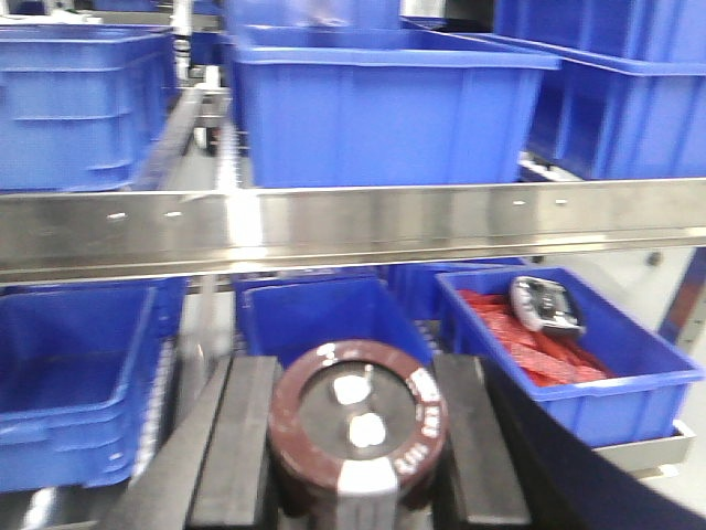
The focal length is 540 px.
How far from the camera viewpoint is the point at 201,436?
90mm

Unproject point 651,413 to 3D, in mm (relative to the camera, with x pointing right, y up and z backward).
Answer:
(573, -320, -1054)

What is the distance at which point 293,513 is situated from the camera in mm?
95

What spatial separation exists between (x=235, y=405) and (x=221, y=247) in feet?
1.804

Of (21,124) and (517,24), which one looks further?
(517,24)

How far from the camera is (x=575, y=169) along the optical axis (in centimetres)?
83.9

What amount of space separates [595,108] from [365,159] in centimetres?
36.2

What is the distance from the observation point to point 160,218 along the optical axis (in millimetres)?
605

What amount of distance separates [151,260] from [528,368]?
797 millimetres

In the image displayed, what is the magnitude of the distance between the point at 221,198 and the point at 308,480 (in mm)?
548

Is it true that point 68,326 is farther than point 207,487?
Yes

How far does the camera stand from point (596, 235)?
748 mm

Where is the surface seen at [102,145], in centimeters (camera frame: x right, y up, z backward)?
(-28.2, 11.4, -62.2)

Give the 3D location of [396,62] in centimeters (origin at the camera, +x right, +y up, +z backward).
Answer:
(5.0, 20.5, -61.0)

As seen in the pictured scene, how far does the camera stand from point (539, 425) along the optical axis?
0.289ft

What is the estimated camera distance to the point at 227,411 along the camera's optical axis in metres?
0.096

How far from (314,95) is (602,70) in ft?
1.347

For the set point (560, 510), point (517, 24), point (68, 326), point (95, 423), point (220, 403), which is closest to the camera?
point (560, 510)

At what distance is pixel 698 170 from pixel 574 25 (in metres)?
0.286

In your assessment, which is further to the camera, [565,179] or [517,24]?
[517,24]

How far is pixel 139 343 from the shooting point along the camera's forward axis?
0.951 metres

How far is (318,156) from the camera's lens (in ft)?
2.114

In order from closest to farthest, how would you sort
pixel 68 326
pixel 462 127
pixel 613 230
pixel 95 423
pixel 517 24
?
pixel 462 127 → pixel 613 230 → pixel 95 423 → pixel 517 24 → pixel 68 326
